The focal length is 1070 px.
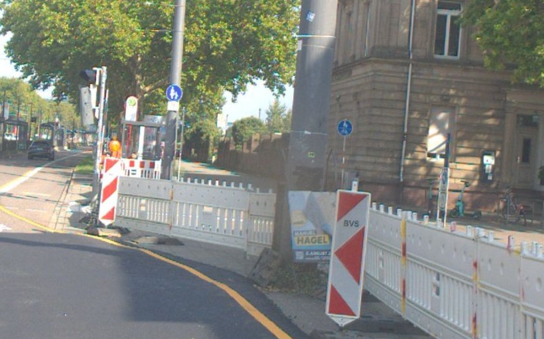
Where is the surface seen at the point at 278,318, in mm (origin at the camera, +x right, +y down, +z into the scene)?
(50, 1288, 9731)

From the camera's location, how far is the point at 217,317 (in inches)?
375

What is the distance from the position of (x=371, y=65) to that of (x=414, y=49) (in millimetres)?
1717

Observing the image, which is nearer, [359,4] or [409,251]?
[409,251]

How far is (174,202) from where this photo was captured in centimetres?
1833

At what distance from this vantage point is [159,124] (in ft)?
139

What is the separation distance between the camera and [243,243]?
1666 centimetres

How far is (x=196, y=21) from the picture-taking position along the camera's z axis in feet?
199

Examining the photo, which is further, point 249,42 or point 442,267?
point 249,42

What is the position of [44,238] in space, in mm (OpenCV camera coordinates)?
(-3635, 1046, 16902)

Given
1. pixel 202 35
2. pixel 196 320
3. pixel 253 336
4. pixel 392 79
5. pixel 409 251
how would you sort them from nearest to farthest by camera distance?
pixel 253 336
pixel 196 320
pixel 409 251
pixel 392 79
pixel 202 35

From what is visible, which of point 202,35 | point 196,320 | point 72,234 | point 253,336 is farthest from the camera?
point 202,35

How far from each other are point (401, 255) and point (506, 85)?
3294 centimetres

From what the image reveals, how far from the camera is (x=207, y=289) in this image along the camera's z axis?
1122 centimetres

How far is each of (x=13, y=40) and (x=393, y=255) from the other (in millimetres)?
48957

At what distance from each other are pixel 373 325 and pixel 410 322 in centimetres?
36

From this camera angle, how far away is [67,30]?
5398 centimetres

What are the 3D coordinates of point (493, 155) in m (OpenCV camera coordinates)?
(8.55, -0.53, 42.56)

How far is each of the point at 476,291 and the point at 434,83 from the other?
34.4 metres

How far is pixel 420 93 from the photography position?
4212cm

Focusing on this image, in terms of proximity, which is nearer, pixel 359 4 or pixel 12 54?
pixel 359 4

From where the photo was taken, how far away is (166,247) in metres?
17.3

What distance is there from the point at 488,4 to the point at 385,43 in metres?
5.20
